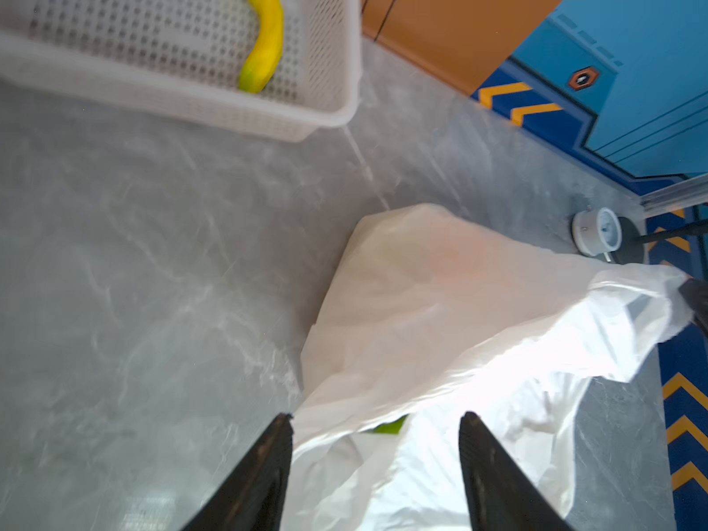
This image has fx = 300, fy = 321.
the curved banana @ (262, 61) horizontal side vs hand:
Left
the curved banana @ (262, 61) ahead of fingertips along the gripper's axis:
35 centimetres
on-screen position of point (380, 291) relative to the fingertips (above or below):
Above
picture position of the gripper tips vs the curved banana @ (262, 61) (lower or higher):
Lower
